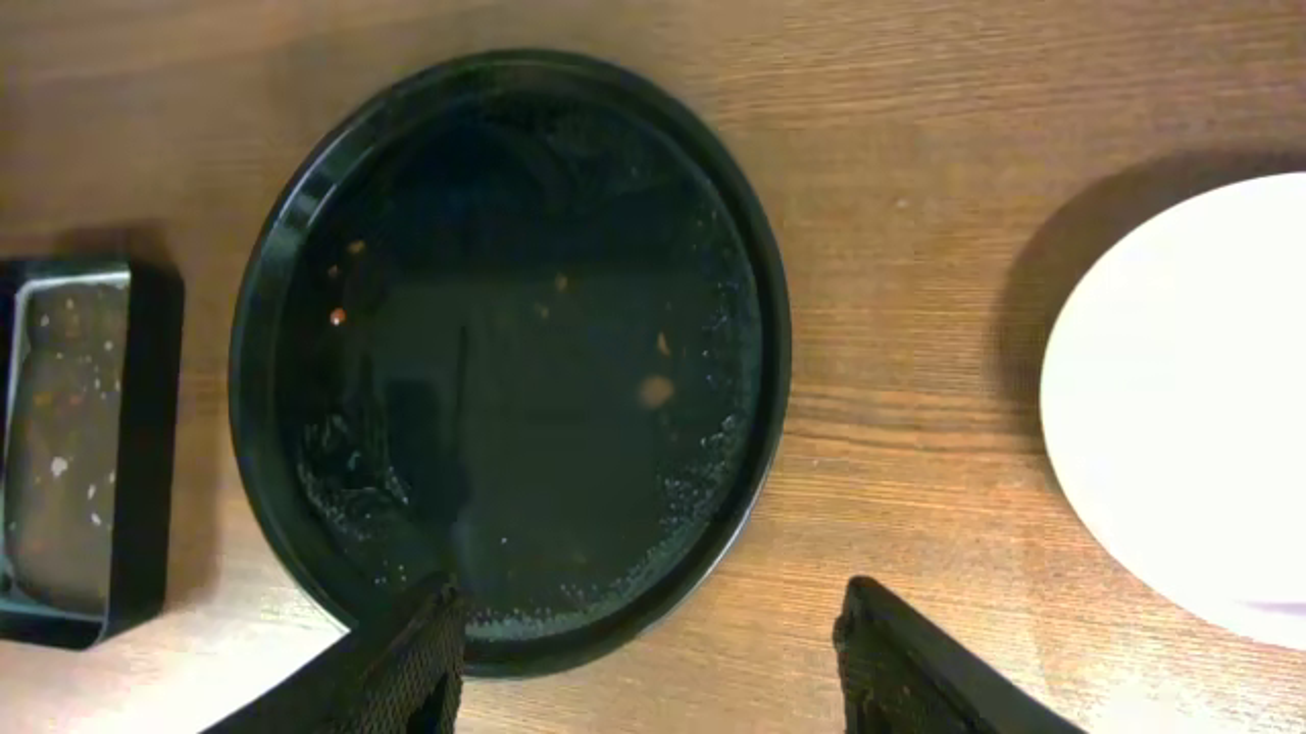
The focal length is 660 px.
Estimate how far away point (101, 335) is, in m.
0.50
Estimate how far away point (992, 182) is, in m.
0.33
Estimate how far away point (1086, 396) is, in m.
0.30
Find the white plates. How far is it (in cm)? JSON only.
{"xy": [1186, 410], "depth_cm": 29.2}
